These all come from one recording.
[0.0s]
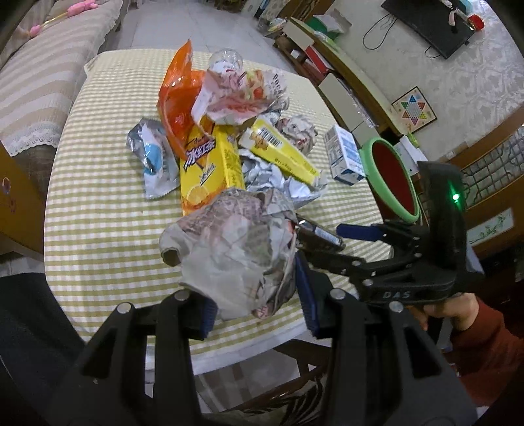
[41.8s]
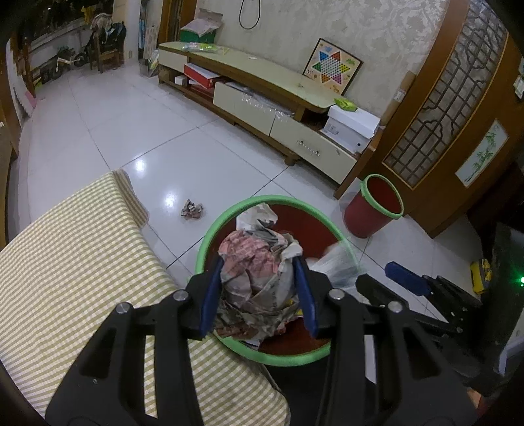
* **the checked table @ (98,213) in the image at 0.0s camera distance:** 16 cm.
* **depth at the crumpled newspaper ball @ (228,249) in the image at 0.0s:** 8 cm.
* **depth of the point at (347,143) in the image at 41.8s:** 92 cm.
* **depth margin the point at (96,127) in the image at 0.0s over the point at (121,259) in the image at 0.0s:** 3 cm.
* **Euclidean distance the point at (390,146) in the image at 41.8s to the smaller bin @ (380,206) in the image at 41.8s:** 52 cm.
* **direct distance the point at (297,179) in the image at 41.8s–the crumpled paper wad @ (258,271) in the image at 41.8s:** 101 cm.
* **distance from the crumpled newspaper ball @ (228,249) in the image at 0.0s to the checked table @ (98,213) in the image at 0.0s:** 18 cm.
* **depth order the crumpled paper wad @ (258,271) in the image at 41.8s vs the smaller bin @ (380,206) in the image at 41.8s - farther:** The smaller bin.
